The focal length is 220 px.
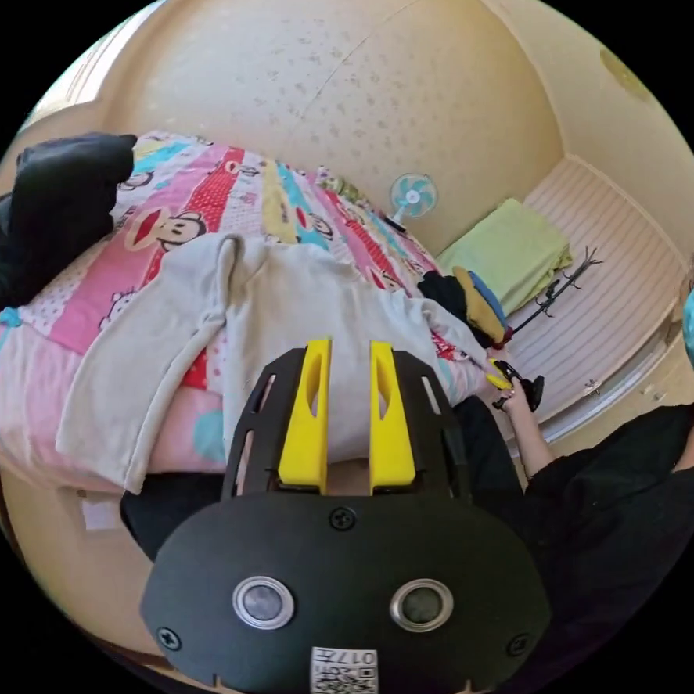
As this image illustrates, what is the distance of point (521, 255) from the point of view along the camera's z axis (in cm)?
195.9

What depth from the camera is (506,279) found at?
82.07 inches

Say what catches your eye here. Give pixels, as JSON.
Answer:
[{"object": "bed", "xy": [68, 293]}]

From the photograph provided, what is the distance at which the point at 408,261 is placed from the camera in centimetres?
121.7

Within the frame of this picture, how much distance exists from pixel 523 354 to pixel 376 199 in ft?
8.645

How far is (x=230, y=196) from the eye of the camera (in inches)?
23.36

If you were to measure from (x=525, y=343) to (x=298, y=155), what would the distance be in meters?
3.298

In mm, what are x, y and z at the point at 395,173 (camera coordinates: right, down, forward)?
(432, -1588, 1619)

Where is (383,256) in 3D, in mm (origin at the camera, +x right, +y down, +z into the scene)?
(174, -434, 995)

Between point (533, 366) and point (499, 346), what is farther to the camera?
point (533, 366)

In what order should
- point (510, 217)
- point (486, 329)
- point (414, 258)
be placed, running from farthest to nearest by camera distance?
1. point (510, 217)
2. point (414, 258)
3. point (486, 329)

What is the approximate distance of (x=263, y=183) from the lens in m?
0.807

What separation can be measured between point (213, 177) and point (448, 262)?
8.913 feet

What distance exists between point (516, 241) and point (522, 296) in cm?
68.6

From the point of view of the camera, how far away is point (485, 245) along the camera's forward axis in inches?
89.16

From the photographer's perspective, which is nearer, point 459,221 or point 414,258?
point 414,258

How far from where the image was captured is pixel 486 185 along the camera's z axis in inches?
72.99

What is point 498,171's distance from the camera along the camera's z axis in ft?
5.592
